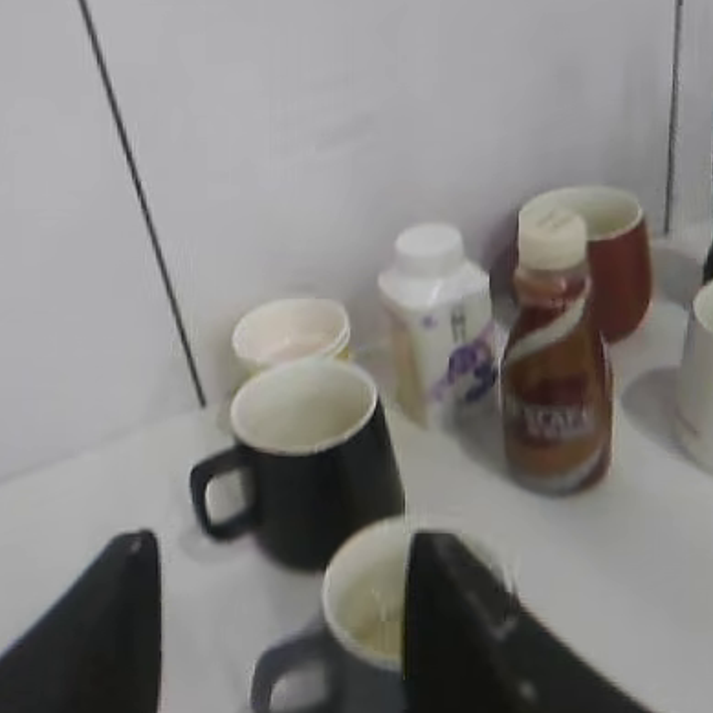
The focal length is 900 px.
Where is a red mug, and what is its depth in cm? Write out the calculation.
Pixel: (613, 213)
Opposite edges: (563, 190), (648, 305)
Size in pixels = sqrt((648 - 563)^2 + (305 - 190)^2) = 143 px
Actual size ≈ 10.3 cm
Depth = focal length * actual size / size in pixels = 900 * 10.3 / 143 = 64.8 cm
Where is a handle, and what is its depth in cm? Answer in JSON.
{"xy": [299, 653], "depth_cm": 37.6}
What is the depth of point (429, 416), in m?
0.569
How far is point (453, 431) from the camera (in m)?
0.572
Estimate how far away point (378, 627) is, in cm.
40.6
